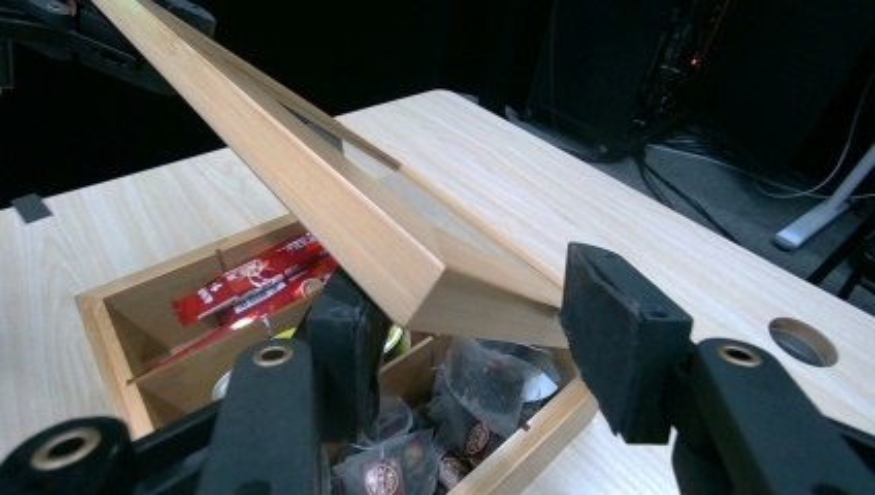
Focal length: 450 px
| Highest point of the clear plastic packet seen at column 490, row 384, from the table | 7.8 cm |
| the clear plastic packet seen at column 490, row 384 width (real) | 4.6 cm |
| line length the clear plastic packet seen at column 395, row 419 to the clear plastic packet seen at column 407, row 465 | 3.1 cm |
